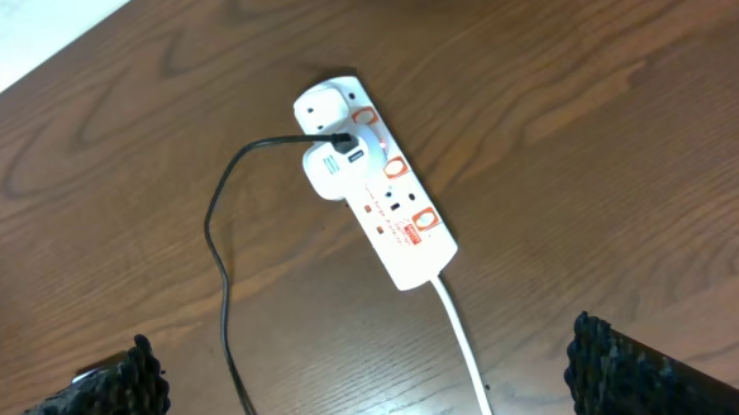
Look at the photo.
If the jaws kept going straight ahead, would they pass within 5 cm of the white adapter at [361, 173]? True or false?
true
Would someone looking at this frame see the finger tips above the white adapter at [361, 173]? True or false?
false
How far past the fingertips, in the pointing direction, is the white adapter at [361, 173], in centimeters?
roughly 25.7 cm
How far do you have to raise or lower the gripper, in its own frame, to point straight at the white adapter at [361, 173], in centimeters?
3.5 cm down
